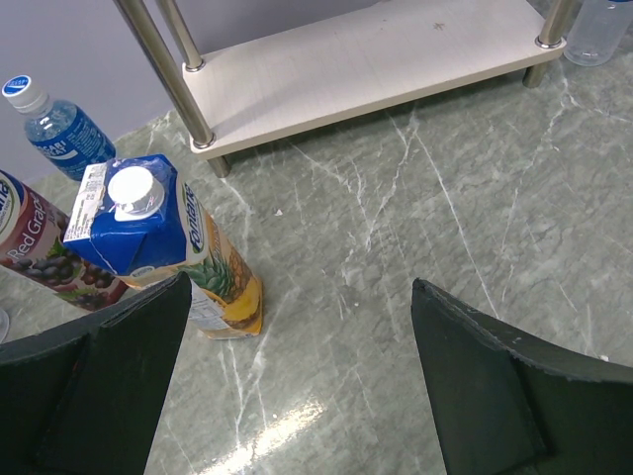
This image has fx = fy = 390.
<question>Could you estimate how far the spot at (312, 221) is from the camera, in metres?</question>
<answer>Approximately 0.492 metres</answer>
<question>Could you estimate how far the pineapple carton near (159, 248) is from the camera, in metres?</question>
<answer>Approximately 0.257 metres</answer>
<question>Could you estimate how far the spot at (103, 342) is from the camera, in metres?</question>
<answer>Approximately 0.089 metres</answer>
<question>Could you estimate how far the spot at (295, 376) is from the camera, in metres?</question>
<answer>Approximately 0.403 metres</answer>
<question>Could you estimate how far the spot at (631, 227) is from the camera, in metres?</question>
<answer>Approximately 0.428 metres</answer>
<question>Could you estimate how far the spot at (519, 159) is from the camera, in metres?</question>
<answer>Approximately 0.491 metres</answer>
